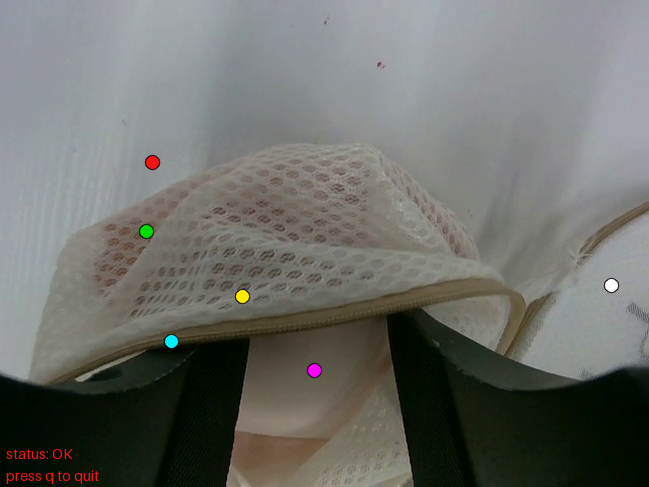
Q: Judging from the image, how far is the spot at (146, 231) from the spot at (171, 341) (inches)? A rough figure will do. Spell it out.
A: Two inches.
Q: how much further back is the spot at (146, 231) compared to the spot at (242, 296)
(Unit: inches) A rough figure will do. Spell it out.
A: One inch.
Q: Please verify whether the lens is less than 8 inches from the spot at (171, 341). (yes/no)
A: Yes.
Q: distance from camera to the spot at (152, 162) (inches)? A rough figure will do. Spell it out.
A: Seven inches.
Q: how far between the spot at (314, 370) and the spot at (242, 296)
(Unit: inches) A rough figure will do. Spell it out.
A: Two inches.
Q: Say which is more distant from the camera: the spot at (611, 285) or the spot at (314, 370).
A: The spot at (611, 285).
